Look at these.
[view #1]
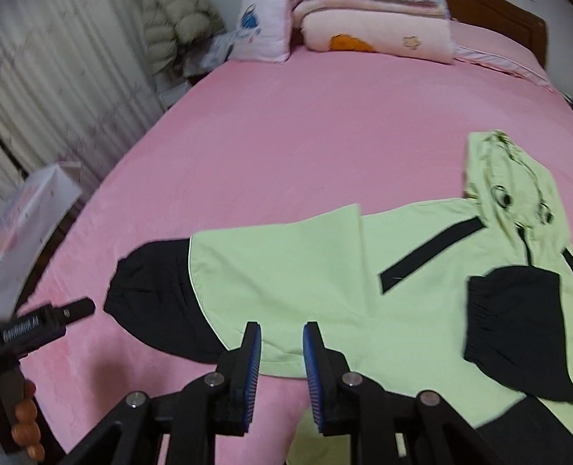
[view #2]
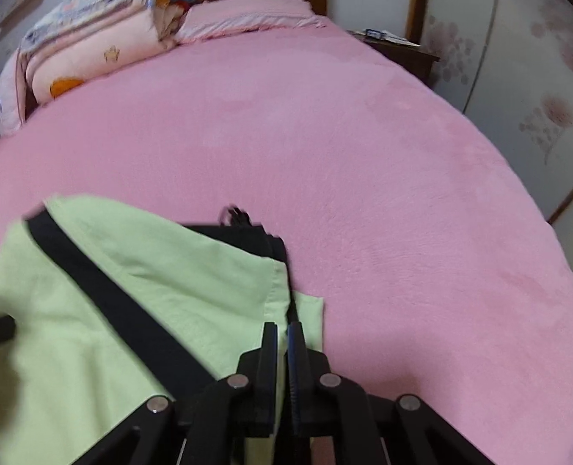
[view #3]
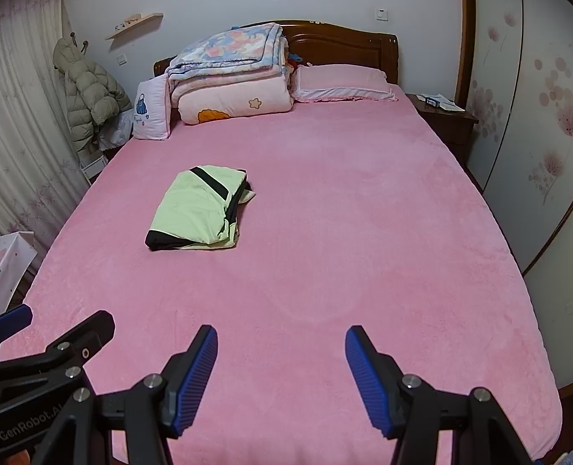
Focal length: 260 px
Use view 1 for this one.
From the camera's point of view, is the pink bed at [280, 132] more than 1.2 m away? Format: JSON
{"value": false}

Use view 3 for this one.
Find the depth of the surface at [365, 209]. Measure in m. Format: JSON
{"value_m": 0.706}

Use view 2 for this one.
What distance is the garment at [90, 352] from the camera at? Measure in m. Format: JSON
{"value_m": 0.135}

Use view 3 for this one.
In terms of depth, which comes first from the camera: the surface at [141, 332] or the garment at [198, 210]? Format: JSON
{"value": "surface at [141, 332]"}

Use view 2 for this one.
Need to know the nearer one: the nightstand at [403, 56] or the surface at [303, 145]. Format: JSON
{"value": "surface at [303, 145]"}

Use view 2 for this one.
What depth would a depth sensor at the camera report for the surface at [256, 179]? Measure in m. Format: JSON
{"value_m": 0.248}

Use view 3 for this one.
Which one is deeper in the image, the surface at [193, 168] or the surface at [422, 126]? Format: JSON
{"value": "surface at [422, 126]"}

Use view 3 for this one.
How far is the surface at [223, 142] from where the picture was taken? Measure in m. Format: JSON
{"value_m": 1.093}

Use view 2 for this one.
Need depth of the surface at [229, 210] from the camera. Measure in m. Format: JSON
{"value_m": 0.221}

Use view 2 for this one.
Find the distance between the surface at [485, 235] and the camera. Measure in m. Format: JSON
{"value_m": 0.203}

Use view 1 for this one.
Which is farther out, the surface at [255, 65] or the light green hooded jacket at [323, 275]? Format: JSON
{"value": "surface at [255, 65]"}

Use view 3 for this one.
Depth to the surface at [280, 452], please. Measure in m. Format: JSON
{"value_m": 0.329}

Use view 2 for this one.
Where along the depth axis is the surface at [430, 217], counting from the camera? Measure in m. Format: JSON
{"value_m": 0.216}

